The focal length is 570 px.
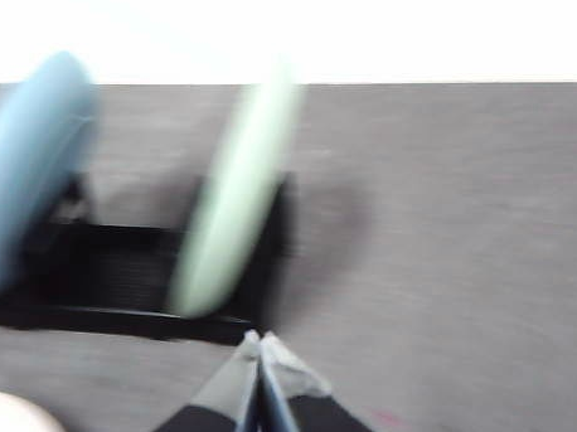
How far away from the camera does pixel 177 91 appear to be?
77.2cm

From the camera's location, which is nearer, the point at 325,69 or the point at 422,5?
the point at 422,5

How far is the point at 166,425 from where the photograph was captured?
87 mm

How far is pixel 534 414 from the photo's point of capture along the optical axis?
34.3 centimetres

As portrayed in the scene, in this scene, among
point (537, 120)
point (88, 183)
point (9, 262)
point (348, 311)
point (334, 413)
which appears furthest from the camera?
point (537, 120)

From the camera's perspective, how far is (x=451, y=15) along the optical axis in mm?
708

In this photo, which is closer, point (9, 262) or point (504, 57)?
point (9, 262)

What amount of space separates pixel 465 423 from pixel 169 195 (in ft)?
1.14

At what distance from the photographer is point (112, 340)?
1.332 feet

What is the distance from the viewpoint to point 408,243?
48.2cm

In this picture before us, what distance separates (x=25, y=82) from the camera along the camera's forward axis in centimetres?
33.0

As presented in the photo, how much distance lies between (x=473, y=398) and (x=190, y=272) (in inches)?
7.56

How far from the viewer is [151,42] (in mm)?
778

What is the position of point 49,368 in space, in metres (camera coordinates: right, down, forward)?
(-0.167, 0.107, 0.386)

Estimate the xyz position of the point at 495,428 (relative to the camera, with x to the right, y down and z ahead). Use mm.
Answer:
(122, 125, 336)

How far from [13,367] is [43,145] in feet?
0.53

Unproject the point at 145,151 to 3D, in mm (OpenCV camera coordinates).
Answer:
(-161, -72, 637)

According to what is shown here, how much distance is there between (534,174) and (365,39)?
293 millimetres

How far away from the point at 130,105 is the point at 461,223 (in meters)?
0.46

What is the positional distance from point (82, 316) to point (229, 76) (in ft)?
1.56

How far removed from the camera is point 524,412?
1.130 feet

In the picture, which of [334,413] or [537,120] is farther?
[537,120]

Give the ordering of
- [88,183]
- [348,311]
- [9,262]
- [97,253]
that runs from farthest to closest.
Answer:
[88,183] > [97,253] > [348,311] > [9,262]
